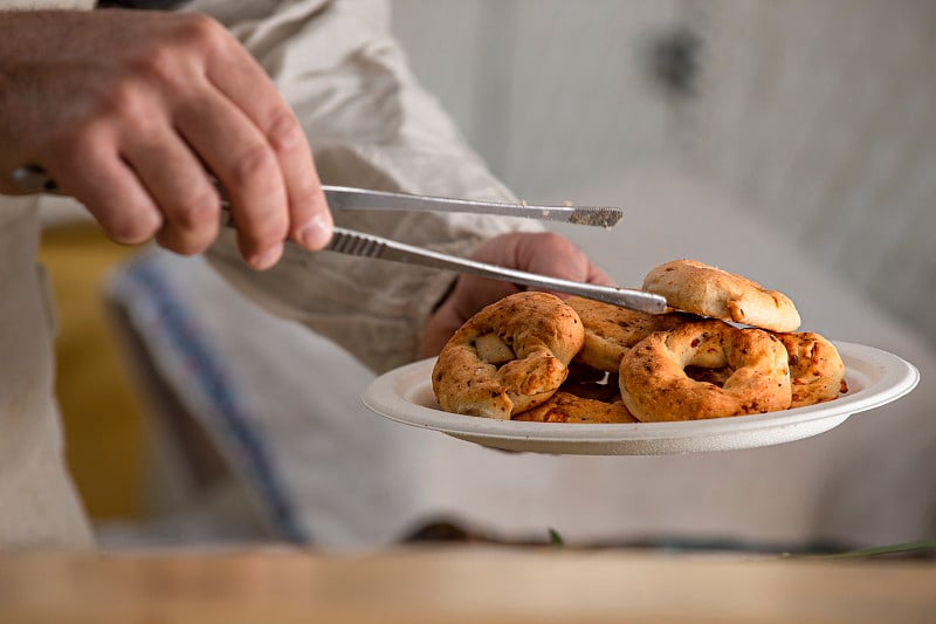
Give the depth of the white paper plate @ x=648, y=436 relative to the camera. Roughly is fine. Write numbers in words. Sixty-six centimetres.
Give the depth of the golden brown pretzel @ x=706, y=350 relative to the camera. Roughly is fine. Write numbers in words. Seventy-three centimetres.
Give the depth of the metal tongs @ x=439, y=260 relative to the camera. Roughly is fine. Write numbers in words. Sixty-seven centimetres.
Give the depth of the stack of pretzels @ x=639, y=355 relative to the camera. Roughly is fine. Write numbers in words. Seventy-one centimetres.
